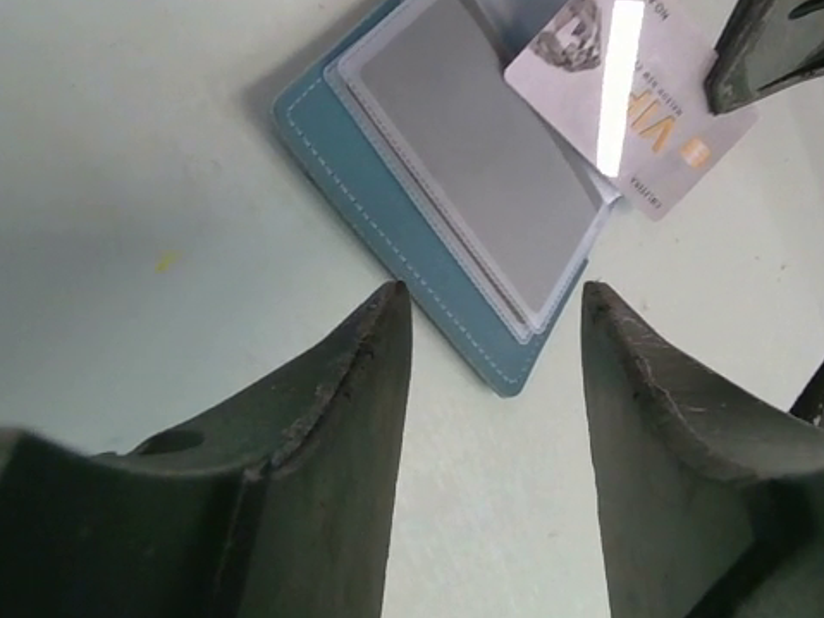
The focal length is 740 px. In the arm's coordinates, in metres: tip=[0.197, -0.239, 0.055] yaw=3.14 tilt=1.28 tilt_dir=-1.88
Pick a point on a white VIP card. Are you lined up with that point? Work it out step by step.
White VIP card: at (613, 69)
Where the gripper would land, going straight down: (357, 322)
Gap right in the image: about 0.071 m
Gap up in the image: about 0.082 m
Image right, in the arm's axes = (cos(yaw), sin(yaw)) = (cos(3.14), sin(3.14)) = (-1.000, 0.002)
Image up, in the arm's axes = (-sin(yaw), cos(yaw)) = (-0.002, -1.000)
Move = gap right * image right + gap up * image up = 0.071 * (-1.000, 0.002) + 0.082 * (-0.002, -1.000) = (-0.071, -0.082) m
Goal = tip + move = (0.197, -0.239) + (-0.071, -0.082) = (0.126, -0.321) m
Length of the move = sqrt((-0.071)^2 + (-0.082)^2) = 0.108 m
Lined up (within 0.02 m)? 0.108 >= 0.02, so no
